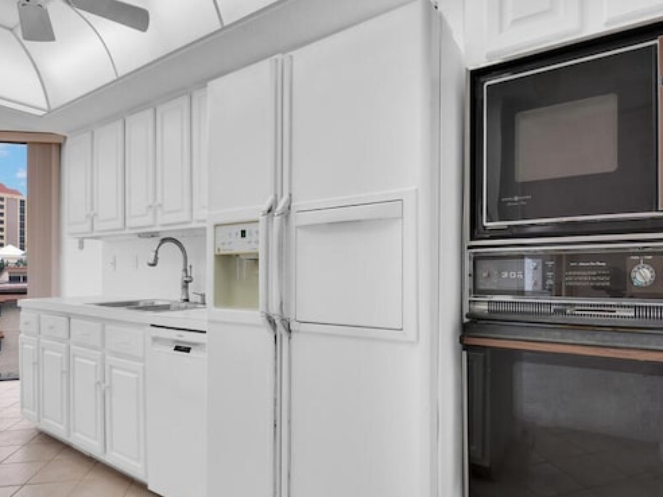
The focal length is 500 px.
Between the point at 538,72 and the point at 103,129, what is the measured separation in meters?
3.55

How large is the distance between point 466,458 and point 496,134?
0.94 meters

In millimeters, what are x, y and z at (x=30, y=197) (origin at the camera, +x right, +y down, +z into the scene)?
(-2881, -484, 5034)

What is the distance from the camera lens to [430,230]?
4.30 feet

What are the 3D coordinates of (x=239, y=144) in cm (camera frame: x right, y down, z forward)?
(-32, -36, 179)

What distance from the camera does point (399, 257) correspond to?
1.35m

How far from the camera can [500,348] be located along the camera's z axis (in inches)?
53.2

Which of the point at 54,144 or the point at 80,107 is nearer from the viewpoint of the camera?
the point at 80,107

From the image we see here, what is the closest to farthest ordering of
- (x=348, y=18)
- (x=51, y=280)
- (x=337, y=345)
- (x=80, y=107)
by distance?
(x=337, y=345) → (x=348, y=18) → (x=80, y=107) → (x=51, y=280)

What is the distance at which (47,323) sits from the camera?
3512 mm

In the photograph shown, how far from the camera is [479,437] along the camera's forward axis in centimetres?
139

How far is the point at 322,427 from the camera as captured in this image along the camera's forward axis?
150 cm

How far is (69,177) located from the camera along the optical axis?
439 cm

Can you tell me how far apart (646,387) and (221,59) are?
8.79 feet

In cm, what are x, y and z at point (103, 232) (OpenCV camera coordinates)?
(-174, -12, 397)

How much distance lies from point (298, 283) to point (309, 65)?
685 millimetres

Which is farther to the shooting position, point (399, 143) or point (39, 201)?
point (39, 201)

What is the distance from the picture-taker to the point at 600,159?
123cm

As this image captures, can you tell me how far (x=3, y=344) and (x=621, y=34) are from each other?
6185 mm

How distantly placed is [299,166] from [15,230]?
503 cm

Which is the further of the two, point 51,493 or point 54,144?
point 54,144

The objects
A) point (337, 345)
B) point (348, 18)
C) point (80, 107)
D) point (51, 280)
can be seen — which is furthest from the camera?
point (51, 280)

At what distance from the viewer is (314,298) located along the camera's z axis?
1.54 metres
